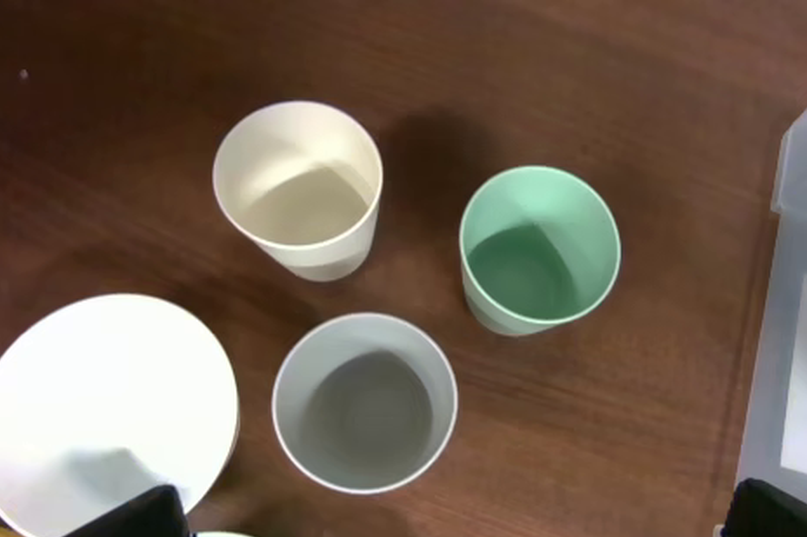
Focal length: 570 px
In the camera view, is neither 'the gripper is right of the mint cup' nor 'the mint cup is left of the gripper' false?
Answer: no
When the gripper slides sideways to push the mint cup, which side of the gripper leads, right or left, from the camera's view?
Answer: right
